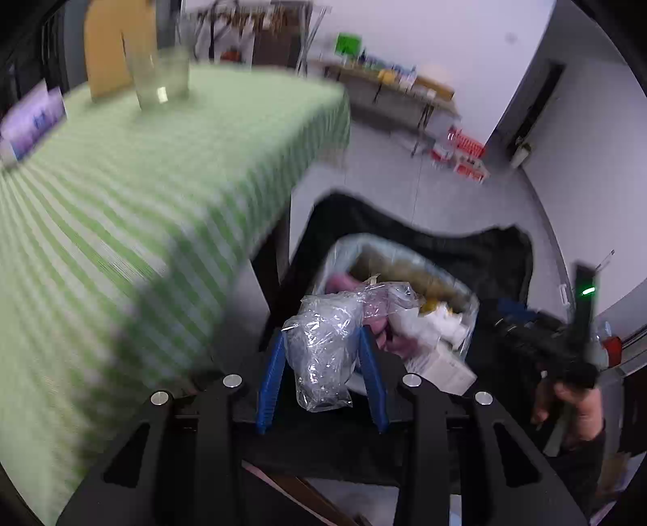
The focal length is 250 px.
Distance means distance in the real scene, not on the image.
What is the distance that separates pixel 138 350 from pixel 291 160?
17.9 centimetres

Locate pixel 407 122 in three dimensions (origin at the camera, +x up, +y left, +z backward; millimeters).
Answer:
(1270, -742, -1735)

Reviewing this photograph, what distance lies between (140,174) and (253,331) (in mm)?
760

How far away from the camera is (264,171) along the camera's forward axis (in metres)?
0.163

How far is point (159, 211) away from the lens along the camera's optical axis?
0.392 feet

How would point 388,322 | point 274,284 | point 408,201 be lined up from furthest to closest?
point 408,201
point 274,284
point 388,322

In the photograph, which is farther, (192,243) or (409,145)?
(409,145)

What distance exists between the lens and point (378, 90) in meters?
1.557

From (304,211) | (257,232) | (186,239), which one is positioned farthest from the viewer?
(304,211)

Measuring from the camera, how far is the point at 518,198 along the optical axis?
1.846 metres

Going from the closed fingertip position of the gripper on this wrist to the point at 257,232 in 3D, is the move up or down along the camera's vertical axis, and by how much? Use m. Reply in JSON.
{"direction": "up", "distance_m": 0.064}

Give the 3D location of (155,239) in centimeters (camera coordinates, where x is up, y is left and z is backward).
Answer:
(1.8, 8.6, -11.0)

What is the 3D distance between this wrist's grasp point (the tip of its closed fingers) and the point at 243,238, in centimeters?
7.9

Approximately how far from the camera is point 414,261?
1.194 feet

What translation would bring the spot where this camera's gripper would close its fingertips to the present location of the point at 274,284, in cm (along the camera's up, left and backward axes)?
(0.7, 10.8, -46.7)

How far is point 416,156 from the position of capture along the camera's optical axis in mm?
1677

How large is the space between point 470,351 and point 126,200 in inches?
20.39

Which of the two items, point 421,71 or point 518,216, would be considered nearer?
point 421,71

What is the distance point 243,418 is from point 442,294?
15.66 inches

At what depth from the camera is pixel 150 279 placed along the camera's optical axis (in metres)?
0.100

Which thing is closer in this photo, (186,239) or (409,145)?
(186,239)

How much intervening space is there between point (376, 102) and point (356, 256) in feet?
6.482

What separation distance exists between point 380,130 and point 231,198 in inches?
81.68

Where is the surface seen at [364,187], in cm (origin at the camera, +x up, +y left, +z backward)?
(48.4, -25.5, -134.3)

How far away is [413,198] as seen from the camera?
1.382 metres

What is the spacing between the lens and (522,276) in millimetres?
332

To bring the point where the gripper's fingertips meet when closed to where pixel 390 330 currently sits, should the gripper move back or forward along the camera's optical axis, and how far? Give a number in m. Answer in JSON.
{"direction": "forward", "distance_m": 0.192}
